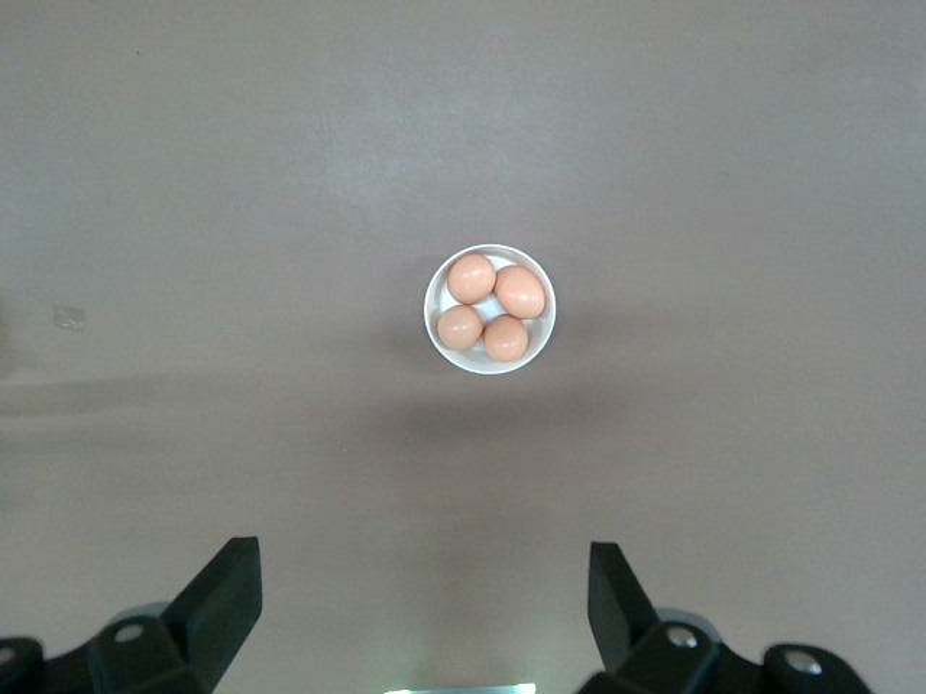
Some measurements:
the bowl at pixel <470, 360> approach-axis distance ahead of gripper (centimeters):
36.2
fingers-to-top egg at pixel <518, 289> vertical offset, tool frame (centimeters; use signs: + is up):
7.3
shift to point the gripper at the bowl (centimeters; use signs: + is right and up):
1.8, 0.7
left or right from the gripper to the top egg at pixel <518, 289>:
right
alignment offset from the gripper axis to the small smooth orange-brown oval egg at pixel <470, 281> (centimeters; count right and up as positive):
1.8, 8.1
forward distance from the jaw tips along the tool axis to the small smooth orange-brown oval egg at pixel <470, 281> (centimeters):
34.7
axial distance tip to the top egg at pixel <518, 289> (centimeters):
35.0
